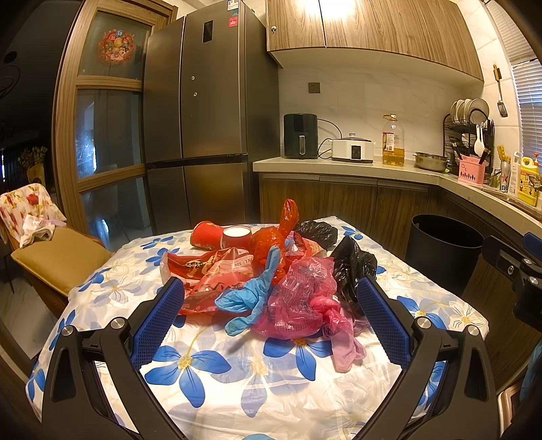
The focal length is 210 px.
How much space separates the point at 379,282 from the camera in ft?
1.121

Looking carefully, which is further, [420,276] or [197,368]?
[420,276]

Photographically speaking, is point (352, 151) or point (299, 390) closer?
point (299, 390)

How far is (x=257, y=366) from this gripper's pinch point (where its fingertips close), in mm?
150

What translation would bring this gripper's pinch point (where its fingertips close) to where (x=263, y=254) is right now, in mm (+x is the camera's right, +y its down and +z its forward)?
(-9, 13, 165)

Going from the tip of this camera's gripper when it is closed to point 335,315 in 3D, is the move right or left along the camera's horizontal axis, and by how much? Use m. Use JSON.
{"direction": "right", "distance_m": 0.079}

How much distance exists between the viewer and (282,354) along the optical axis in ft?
0.717

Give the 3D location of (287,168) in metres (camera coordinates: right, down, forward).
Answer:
(0.086, -0.262, 1.009)

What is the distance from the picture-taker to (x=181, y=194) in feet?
3.646

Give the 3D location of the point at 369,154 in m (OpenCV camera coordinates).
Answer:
(0.600, -0.403, 1.113)

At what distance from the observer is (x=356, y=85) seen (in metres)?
1.191

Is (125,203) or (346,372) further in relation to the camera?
(125,203)

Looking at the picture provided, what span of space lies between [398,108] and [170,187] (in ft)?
5.412

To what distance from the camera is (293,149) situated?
124.2cm

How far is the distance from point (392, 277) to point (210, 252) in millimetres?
338

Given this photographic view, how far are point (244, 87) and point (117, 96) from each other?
0.831 m

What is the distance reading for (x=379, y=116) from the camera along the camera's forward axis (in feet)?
4.008

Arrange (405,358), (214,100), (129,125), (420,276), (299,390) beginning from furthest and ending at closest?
1. (129,125)
2. (214,100)
3. (420,276)
4. (299,390)
5. (405,358)

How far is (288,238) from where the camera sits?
0.375 m

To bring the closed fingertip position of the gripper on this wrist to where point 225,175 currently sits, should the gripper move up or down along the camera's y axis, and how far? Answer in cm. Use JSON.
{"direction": "up", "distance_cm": 26.1}

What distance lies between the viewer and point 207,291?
0.253m

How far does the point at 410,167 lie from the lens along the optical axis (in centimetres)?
104.5

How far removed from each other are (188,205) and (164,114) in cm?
55.7

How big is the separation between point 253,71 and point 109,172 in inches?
38.73

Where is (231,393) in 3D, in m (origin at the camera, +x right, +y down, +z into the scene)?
(-0.040, 0.181, 0.163)

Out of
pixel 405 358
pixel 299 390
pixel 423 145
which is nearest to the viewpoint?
pixel 405 358

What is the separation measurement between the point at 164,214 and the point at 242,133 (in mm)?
727
